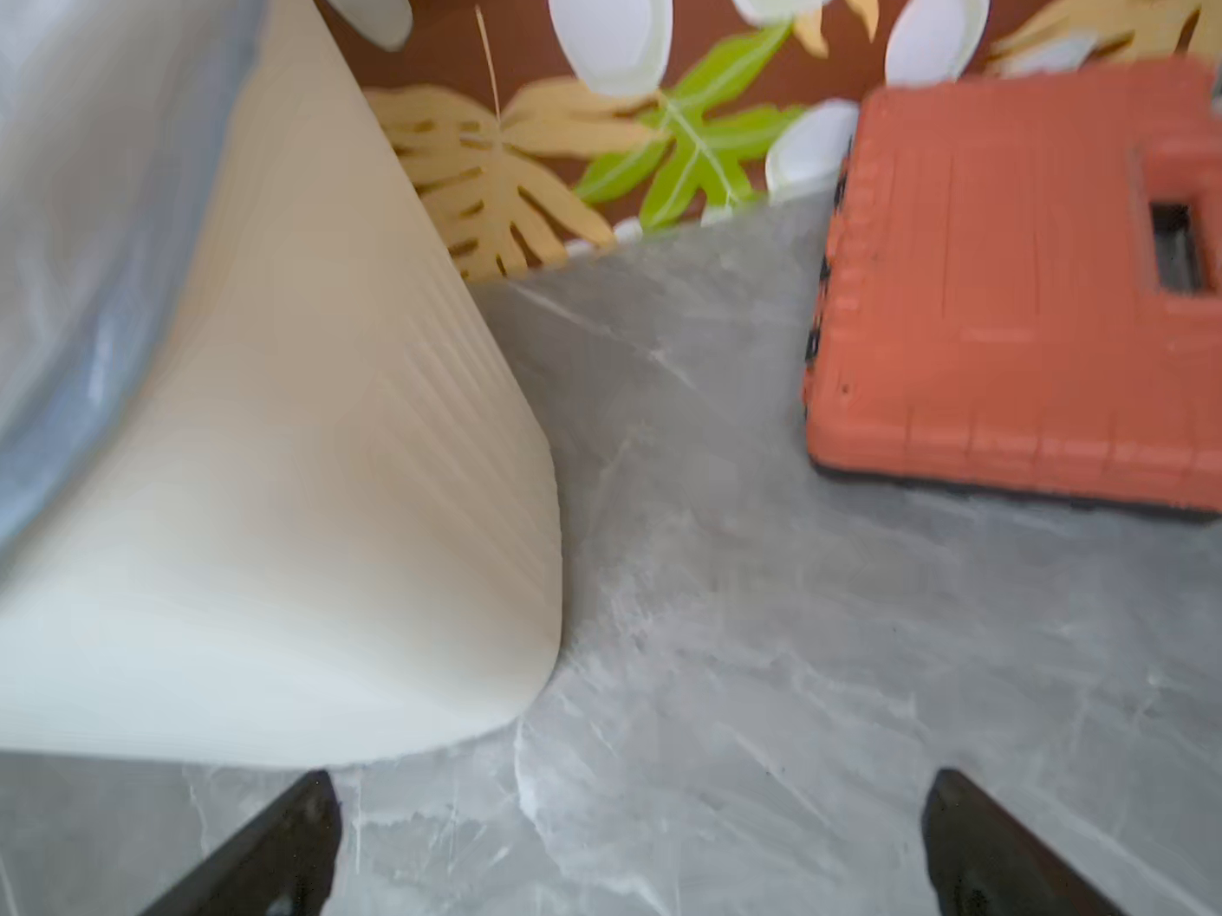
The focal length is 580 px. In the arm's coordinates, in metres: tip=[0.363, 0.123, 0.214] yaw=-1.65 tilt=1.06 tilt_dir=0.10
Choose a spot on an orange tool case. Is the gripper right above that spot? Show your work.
Orange tool case: pixel (1050, 338)
Where the gripper would land: (762, 849)
Offset right in the picture ≈ 0.163 m
Offset up in the picture ≈ 0.194 m
Picture right, in the arm's axes = (cos(yaw), sin(yaw)) = (cos(-1.65), sin(-1.65)) = (-0.079, -0.997)
Picture up, in the arm's axes = (-sin(yaw), cos(yaw)) = (0.997, -0.079)
Move = offset right × picture right + offset up × picture up = 0.163 × (-0.079, -0.997) + 0.194 × (0.997, -0.079) = (0.181, -0.178) m
Goal = tip + move = (0.363, 0.123) + (0.181, -0.178) = (0.544, -0.055) m
Distance to move = √(0.181² + (-0.178)²) = 0.254 m
Lined up (within 0.02 m)? 0.254 ≥ 0.02, so no
